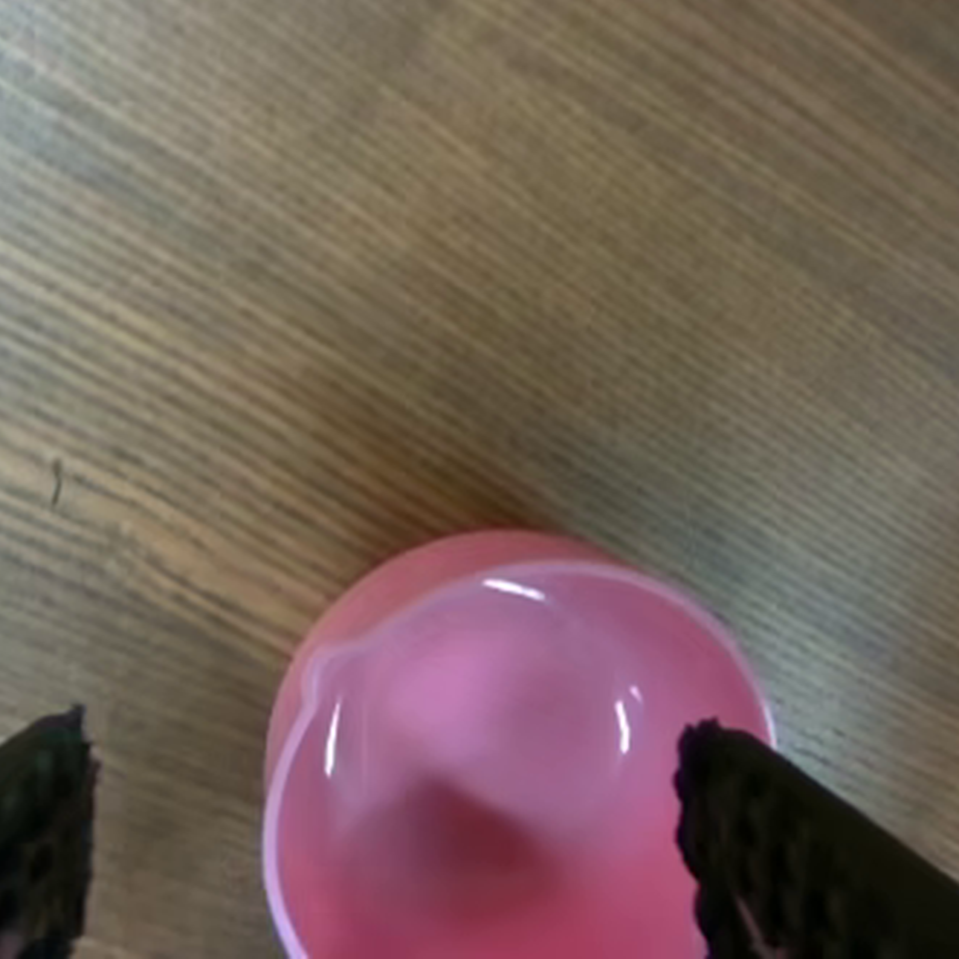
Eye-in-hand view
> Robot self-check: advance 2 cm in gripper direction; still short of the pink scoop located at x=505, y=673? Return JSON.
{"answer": true}
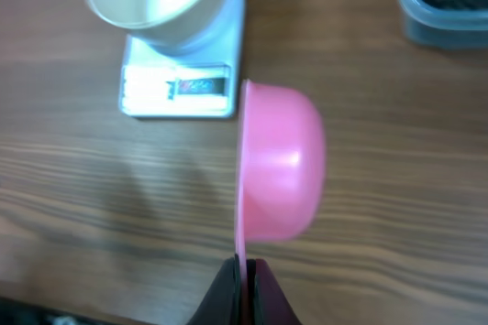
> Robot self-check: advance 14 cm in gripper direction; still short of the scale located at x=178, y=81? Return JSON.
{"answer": true}
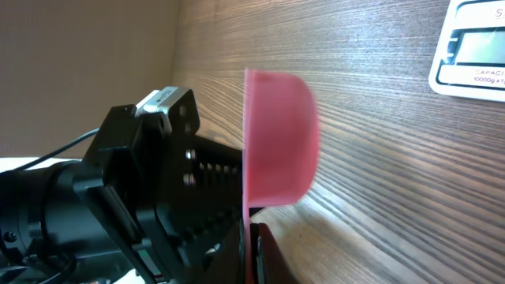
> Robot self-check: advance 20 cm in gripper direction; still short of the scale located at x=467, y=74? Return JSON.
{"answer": false}
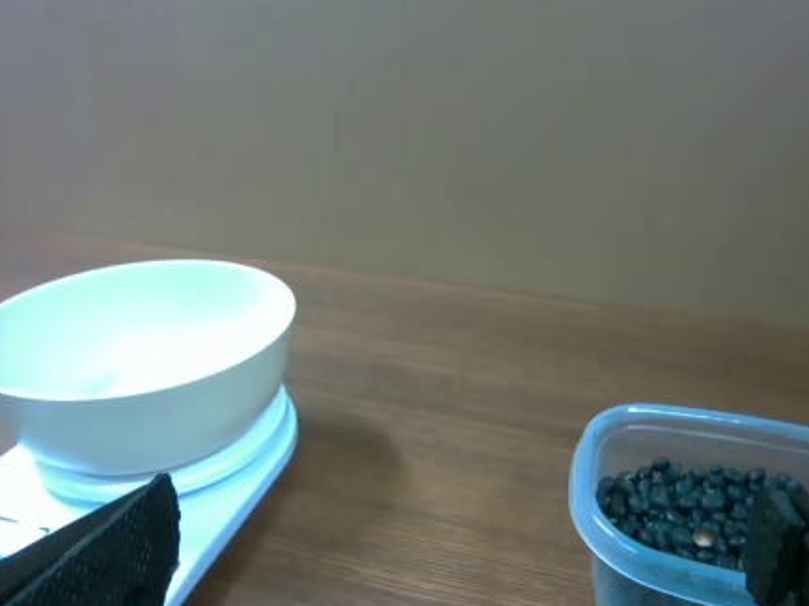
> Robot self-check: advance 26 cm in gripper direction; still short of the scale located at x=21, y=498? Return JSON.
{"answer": false}
